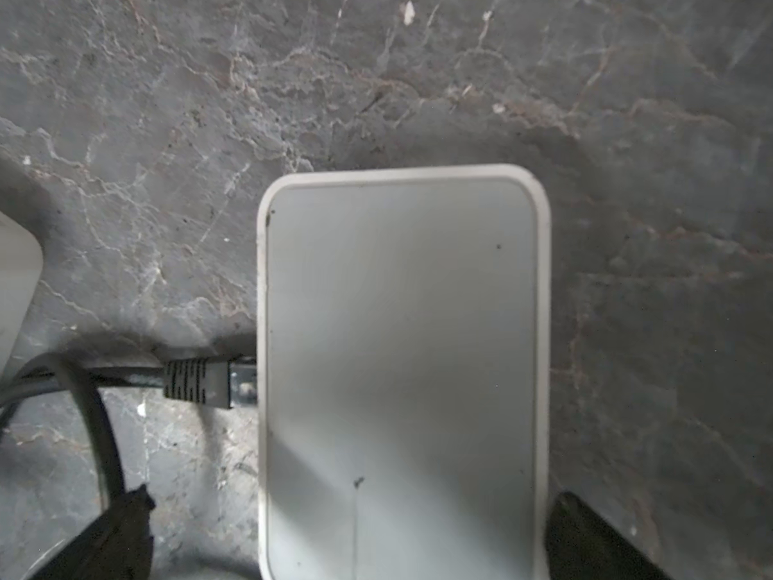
- Drawing a vertical divider line midway between the black plug at pixel (213, 390) and the white switch at pixel (400, 400), which side of it is the white switch at pixel (400, 400) on, right or left?
1. left
2. right
- 2
- Would a coin placed midway between the white switch at pixel (400, 400) and the black plug at pixel (213, 390) be on the left of the black plug at pixel (213, 390) in the photo?
1. yes
2. no
- 2
